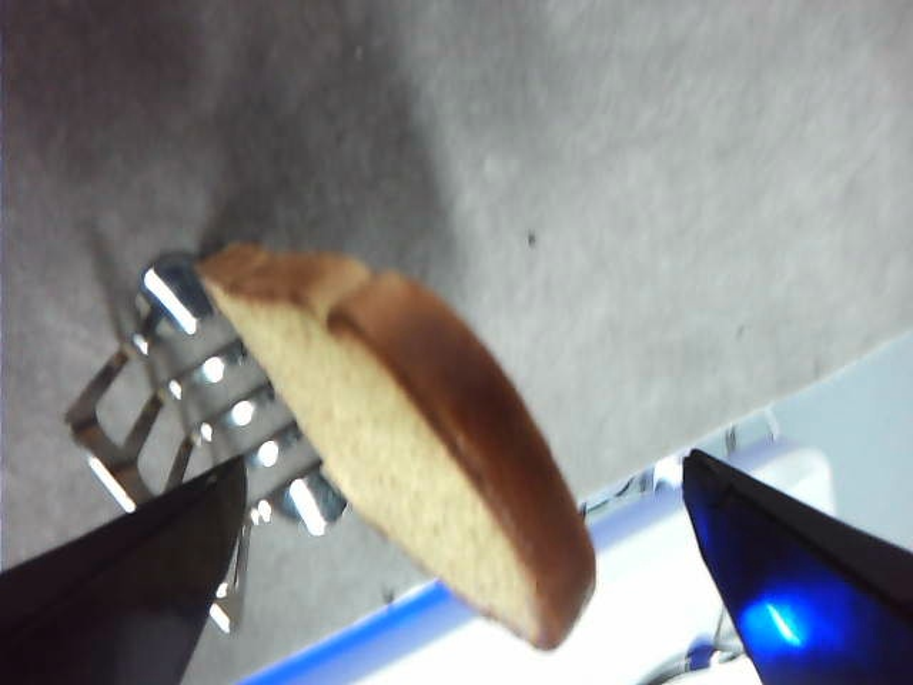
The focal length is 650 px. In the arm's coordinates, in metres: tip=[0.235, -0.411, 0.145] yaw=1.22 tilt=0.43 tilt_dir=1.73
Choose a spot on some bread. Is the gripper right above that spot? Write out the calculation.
Bread: pixel (417, 421)
Spot straight below the gripper: (466, 474)
Offset right in the picture ~ -0.011 m
Offset up in the picture ~ 0.012 m
Picture right, in the arm's axes = (cos(yaw), sin(yaw)) = (cos(1.22), sin(1.22)) = (0.344, 0.939)
Picture up, in the arm's axes = (-sin(yaw), cos(yaw)) = (-0.939, 0.344)
Move = offset right * picture right + offset up * picture up = -0.011 * (0.344, 0.939) + 0.012 * (-0.939, 0.344) = (-0.015, -0.006) m
New position = tip + move = (0.235, -0.411) + (-0.015, -0.006) = (0.220, -0.417) m
Distance to move = sqrt((-0.015)**2 + (-0.006)**2) = 0.016 m
Lined up (within 0.02 m)? 0.016 < 0.02, so yes
